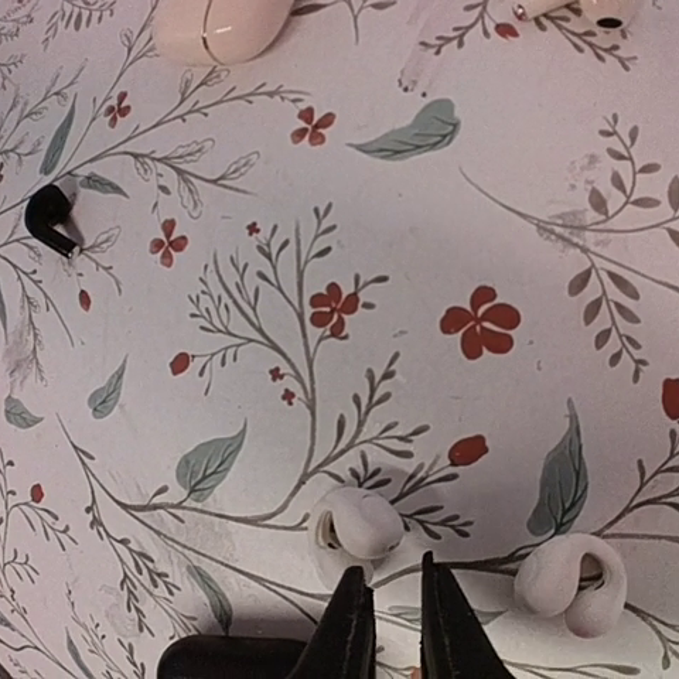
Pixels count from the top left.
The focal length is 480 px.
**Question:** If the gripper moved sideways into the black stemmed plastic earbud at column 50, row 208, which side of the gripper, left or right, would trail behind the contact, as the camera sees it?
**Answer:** right

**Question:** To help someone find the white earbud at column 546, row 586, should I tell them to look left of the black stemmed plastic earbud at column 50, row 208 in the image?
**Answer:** no

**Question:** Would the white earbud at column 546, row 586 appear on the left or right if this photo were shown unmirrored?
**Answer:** right

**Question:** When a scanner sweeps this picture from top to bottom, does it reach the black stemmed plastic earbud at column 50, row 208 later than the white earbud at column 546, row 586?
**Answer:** no

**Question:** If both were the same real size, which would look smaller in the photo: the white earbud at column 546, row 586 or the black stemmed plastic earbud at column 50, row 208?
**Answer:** the black stemmed plastic earbud

